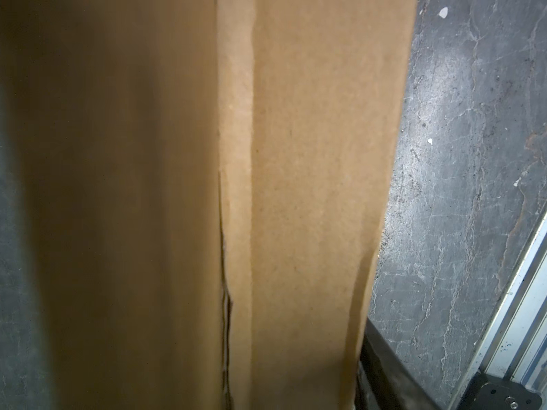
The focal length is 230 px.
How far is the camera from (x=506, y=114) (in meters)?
0.187

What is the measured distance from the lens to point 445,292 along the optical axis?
9.17 inches

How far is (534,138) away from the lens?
0.189 m

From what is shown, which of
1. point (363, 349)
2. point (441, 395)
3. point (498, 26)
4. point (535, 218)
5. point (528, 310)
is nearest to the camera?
point (363, 349)

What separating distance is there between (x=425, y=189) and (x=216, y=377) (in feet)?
0.731

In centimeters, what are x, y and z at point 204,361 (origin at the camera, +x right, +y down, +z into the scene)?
(-3.8, 8.4, 13.9)

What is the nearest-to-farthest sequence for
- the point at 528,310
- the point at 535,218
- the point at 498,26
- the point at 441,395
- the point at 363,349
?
the point at 363,349, the point at 498,26, the point at 535,218, the point at 528,310, the point at 441,395

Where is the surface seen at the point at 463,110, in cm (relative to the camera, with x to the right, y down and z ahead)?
(17.2, -8.0, 19.1)

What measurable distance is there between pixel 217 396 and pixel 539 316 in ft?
1.104

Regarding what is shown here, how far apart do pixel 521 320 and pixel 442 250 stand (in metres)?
0.118

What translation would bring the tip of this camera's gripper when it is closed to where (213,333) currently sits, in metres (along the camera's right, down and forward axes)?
(-0.037, 0.015, 0.028)

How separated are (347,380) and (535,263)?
286 mm

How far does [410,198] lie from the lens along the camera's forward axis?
0.704ft

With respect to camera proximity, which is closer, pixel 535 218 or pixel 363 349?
pixel 363 349

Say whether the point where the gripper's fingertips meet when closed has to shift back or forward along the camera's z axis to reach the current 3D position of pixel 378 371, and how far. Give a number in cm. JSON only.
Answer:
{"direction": "back", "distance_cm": 3.2}

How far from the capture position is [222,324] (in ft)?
0.362

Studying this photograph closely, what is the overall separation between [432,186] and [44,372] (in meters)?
0.498

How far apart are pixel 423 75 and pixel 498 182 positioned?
120mm

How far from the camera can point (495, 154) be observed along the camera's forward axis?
196 millimetres

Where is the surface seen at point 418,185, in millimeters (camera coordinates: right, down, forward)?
(141, -18, 210)

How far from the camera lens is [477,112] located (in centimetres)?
19.0

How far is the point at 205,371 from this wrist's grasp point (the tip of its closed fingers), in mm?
35

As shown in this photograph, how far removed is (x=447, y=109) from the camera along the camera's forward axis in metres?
0.192

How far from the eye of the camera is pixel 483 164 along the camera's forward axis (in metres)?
0.199

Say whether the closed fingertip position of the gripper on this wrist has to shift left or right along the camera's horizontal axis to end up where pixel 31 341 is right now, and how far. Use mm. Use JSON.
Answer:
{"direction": "left", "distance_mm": 298}

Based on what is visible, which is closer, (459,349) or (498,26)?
(498,26)

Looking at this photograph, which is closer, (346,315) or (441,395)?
(346,315)
